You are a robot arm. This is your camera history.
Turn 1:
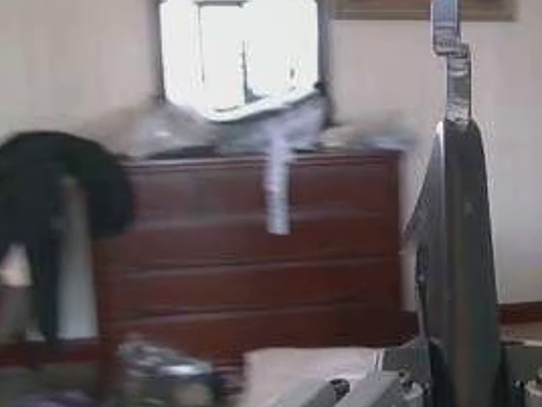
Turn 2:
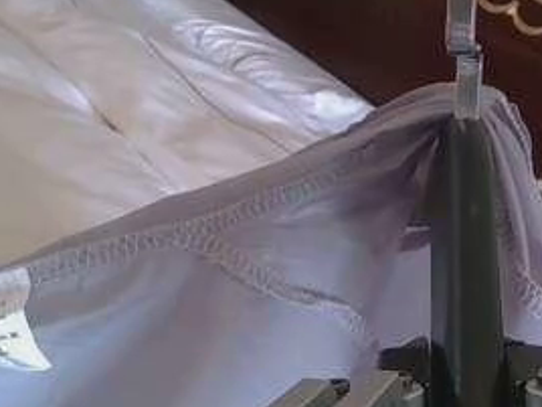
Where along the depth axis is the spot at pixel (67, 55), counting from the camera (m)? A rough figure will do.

Around 1.1 m

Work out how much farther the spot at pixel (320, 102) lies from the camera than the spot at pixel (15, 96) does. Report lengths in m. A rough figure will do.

Around 0.8 m

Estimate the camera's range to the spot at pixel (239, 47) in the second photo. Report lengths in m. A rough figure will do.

Around 1.8 m

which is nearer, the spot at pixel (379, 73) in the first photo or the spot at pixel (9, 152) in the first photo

The spot at pixel (9, 152) in the first photo

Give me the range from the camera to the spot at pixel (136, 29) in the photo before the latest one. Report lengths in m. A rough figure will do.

Around 3.4 m

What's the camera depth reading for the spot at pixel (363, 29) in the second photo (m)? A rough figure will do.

Around 2.1 m

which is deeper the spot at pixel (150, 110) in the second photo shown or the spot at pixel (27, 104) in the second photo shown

The spot at pixel (150, 110) in the second photo shown

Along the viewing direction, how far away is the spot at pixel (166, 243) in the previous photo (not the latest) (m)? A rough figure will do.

Around 3.1 m

